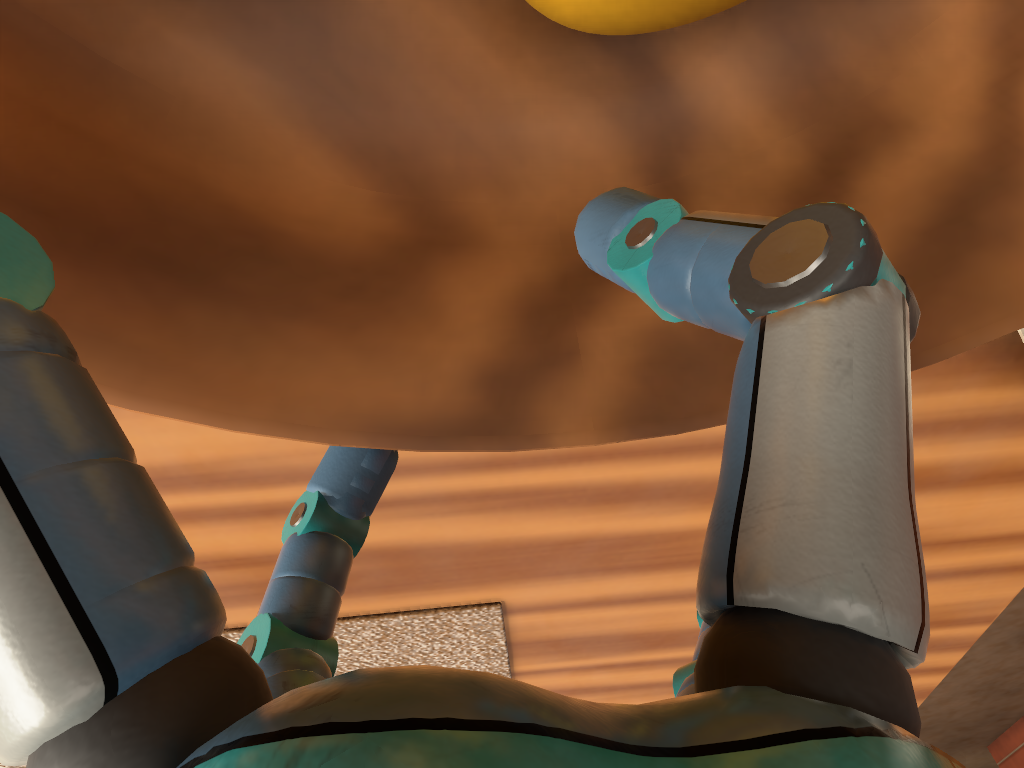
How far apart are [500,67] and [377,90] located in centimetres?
2.9

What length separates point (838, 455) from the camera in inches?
1.97

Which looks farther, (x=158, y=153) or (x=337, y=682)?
(x=158, y=153)

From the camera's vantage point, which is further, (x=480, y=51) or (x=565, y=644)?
(x=565, y=644)

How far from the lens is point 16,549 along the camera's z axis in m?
0.041

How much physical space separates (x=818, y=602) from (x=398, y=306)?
10.4 cm

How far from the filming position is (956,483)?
0.294 meters

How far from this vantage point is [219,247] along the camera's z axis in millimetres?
123

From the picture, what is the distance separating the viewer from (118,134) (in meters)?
0.122

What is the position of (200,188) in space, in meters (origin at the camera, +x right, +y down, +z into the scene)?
(-0.066, -0.041, 0.127)

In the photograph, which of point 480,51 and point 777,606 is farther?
point 480,51

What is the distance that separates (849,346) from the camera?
0.181ft

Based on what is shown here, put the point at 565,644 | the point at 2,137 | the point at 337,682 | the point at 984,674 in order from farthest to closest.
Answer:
the point at 984,674 > the point at 565,644 > the point at 2,137 > the point at 337,682

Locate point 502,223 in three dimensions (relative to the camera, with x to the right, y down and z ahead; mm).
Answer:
(-2, -38, 145)

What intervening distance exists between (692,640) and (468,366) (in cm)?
32.3

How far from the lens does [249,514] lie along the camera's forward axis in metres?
0.271

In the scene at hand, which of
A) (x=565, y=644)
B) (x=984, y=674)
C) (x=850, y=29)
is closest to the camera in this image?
(x=850, y=29)

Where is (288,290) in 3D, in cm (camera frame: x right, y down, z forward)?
(-4.6, -1.9, 12.5)

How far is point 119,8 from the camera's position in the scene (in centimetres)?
12.2

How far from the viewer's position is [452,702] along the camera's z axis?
0.033m

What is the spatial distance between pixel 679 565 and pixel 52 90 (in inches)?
12.32

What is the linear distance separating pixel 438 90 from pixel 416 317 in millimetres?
56
